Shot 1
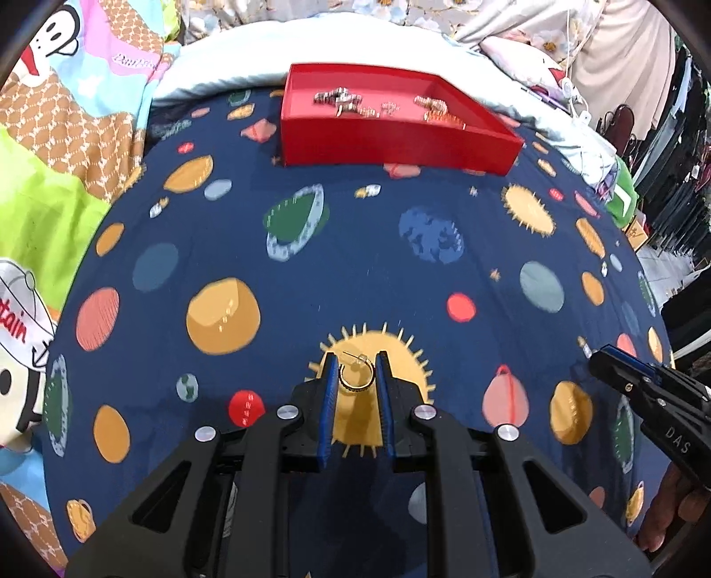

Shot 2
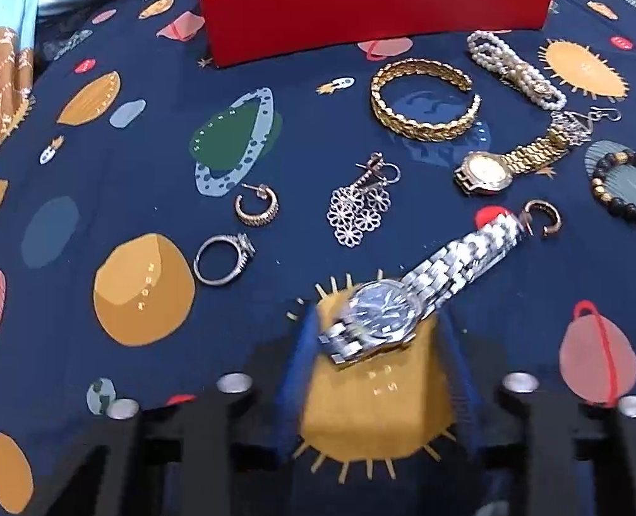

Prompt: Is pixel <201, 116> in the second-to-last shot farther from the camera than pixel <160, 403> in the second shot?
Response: yes

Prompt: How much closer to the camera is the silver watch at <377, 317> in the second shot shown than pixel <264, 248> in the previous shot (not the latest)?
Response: 0.058 m

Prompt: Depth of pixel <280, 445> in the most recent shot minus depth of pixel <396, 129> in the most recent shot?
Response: -0.101 m

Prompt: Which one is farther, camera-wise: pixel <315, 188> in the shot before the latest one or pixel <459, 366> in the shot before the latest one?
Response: pixel <315, 188> in the shot before the latest one

